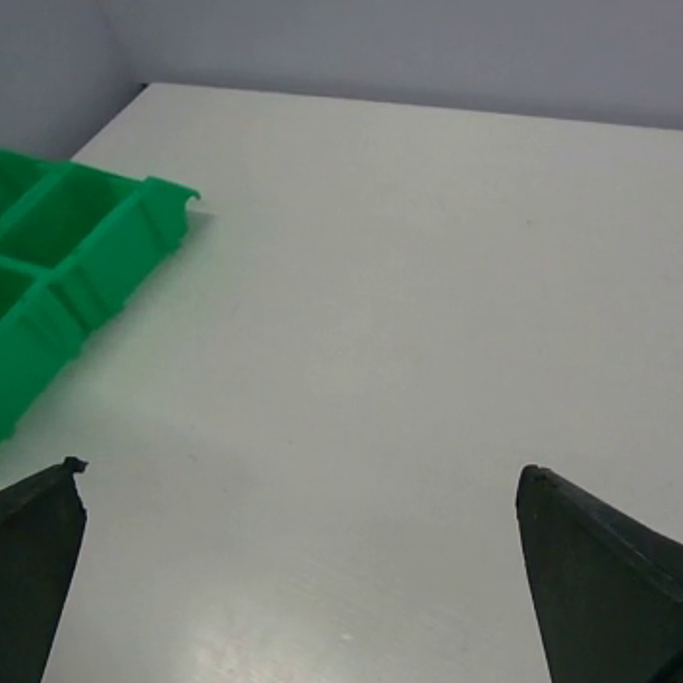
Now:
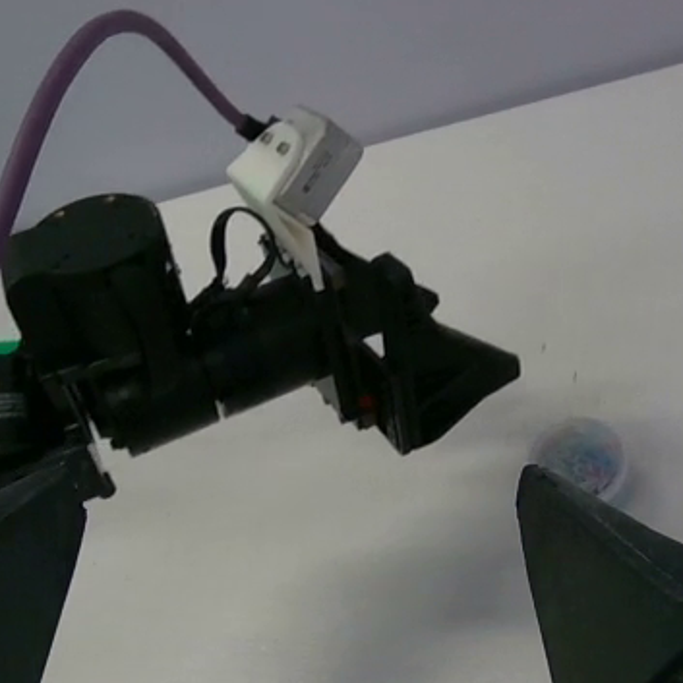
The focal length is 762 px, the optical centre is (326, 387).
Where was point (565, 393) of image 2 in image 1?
out of view
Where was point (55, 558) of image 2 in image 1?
on the gripper
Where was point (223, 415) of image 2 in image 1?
moved
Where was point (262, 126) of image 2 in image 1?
moved
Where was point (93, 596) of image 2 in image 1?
[181, 495]
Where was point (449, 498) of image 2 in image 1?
hidden
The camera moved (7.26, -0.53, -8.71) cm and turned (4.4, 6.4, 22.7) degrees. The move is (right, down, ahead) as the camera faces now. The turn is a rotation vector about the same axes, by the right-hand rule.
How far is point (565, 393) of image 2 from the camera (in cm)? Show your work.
Match in image 1: out of view, so can't triangulate
Depth ≈ 54.5 cm
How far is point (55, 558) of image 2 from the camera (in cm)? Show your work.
Match in image 1: it moves with the camera, so can't triangulate
Depth ≈ 13.6 cm
